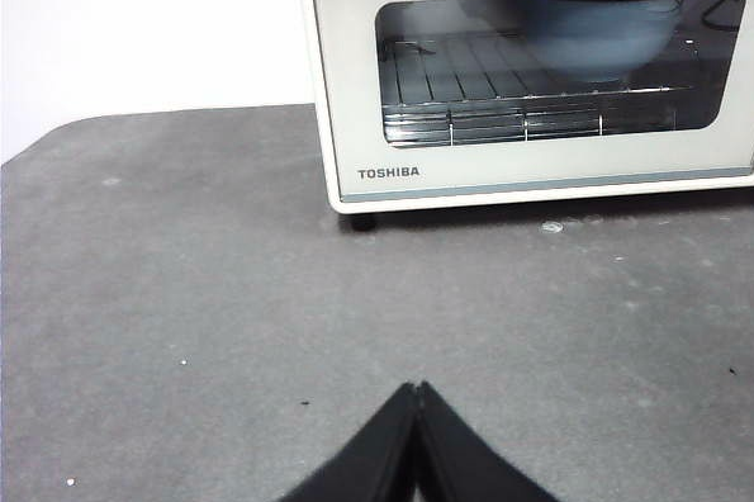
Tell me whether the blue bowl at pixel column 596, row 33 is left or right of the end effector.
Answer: Right.
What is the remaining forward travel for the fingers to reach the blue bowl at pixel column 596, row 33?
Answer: 27.6 cm.
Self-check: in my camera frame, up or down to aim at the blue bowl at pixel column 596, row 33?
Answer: Up.
